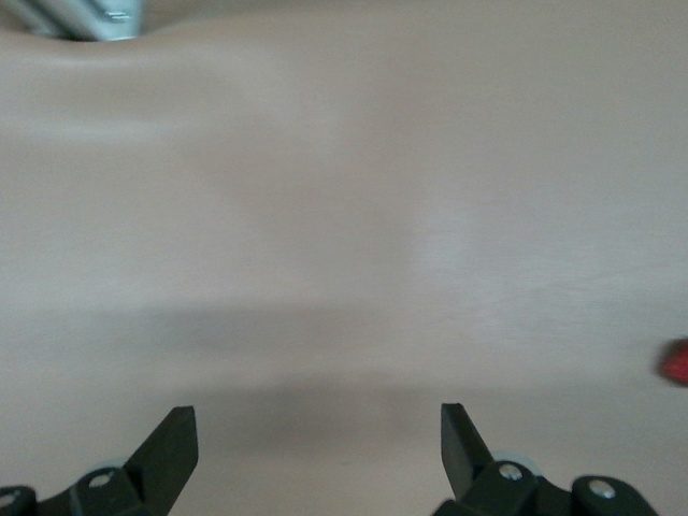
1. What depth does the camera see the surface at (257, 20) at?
Maybe 12.0 inches.
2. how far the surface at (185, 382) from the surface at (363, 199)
Best guess: 6.8 inches.
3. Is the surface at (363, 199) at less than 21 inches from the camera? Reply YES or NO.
YES
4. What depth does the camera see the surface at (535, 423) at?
10.2 inches, roughly.
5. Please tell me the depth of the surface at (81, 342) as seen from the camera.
Its depth is about 11.3 inches.
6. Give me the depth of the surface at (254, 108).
11.7 inches.
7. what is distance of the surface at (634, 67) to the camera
Looks like 10.9 inches.
